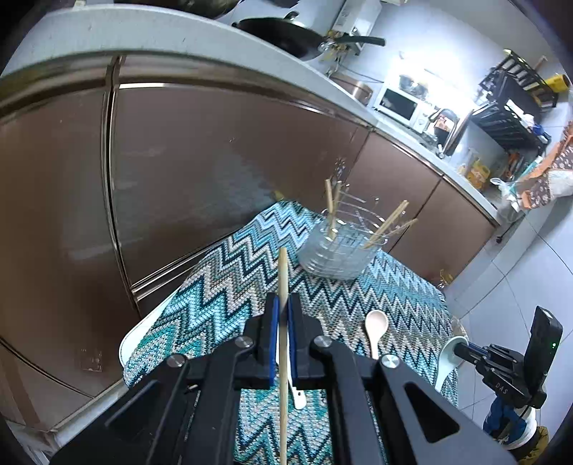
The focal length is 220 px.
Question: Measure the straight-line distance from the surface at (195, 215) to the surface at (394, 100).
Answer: About 1642 mm.

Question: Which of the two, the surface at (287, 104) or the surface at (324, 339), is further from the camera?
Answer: The surface at (287, 104) lies farther out.

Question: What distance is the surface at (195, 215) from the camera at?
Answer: About 343 mm from the camera.

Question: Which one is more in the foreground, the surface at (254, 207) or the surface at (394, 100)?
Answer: The surface at (254, 207) is in front.

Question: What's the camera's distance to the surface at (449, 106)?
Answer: Close to 1038 mm.

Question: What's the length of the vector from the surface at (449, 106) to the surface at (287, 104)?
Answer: About 1590 mm.

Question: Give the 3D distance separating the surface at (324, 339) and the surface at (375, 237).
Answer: 342 mm or so.

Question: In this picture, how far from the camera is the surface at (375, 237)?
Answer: The camera is 379 mm from the surface at (375, 237).

